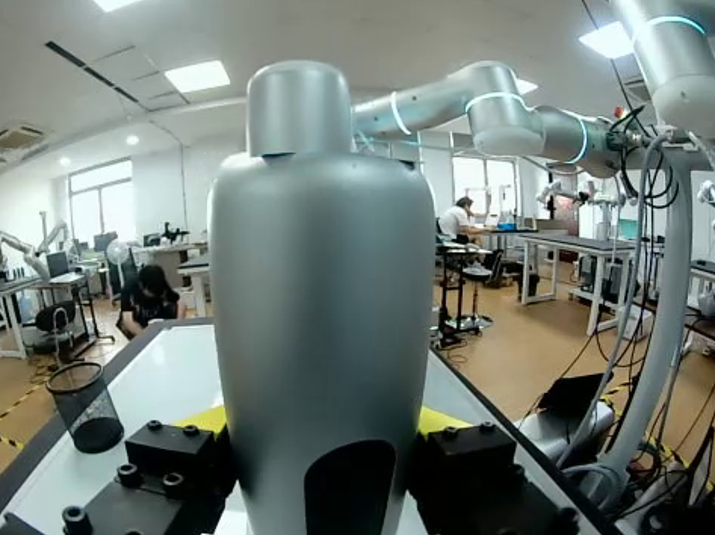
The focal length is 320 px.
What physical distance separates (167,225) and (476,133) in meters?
4.644

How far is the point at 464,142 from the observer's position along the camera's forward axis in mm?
5485

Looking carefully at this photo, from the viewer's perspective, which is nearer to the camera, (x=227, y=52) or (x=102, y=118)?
(x=227, y=52)

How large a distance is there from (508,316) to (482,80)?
2.802m

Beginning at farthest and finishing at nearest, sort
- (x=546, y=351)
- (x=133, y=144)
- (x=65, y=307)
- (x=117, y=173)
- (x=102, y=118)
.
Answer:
(x=117, y=173) > (x=133, y=144) > (x=102, y=118) > (x=546, y=351) > (x=65, y=307)

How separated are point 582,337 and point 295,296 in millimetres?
2966

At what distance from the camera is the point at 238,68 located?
269.5 centimetres

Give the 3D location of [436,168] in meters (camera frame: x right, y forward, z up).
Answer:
(1.406, 5.358, 1.753)

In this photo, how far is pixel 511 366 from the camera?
192.1cm

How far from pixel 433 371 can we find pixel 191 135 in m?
5.239

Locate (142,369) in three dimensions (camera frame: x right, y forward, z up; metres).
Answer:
(-0.400, 0.478, -0.188)

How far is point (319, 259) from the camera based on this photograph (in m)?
0.063

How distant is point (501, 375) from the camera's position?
1.825 meters

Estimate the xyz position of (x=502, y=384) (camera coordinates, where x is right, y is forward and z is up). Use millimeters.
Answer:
(900, 1710, -690)

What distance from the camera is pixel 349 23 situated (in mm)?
2137

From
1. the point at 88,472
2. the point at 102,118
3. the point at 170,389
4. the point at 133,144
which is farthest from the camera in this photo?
the point at 133,144

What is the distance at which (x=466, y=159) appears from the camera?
536.6 centimetres

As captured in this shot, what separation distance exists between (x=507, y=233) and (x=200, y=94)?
4096 mm

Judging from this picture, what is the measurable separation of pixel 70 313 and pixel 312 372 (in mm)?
2059

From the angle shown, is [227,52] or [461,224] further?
[461,224]

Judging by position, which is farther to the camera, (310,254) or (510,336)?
(510,336)

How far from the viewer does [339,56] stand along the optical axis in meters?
2.759

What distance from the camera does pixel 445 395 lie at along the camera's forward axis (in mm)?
418
